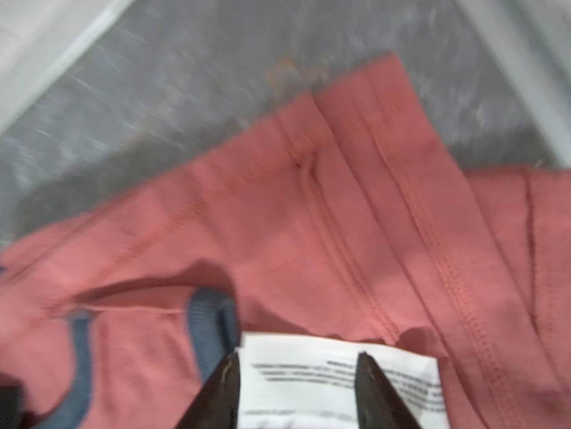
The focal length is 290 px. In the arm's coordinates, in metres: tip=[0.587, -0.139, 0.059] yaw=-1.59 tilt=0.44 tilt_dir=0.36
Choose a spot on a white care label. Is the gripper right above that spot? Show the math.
White care label: pixel (297, 387)
Spot straight below the gripper: (320, 314)
Gap right in the picture ~ -0.010 m
Gap up in the picture ~ -0.030 m
Picture right, in the arm's axes = (cos(yaw), sin(yaw)) = (cos(-1.59), sin(-1.59)) = (-0.019, -1.000)
Picture up, in the arm's axes = (-sin(yaw), cos(yaw)) = (1.000, -0.019)
Move = gap right * picture right + gap up * picture up = -0.010 * (-0.019, -1.000) + (-0.030) * (1.000, -0.019) = (-0.030, 0.011) m
Goal = tip + move = (0.587, -0.139) + (-0.030, 0.011) = (0.557, -0.128) m
Length of the move = sqrt((-0.030)**2 + 0.011**2) = 0.032 m
Lined up (within 0.02 m)? 0.032 >= 0.02, so no
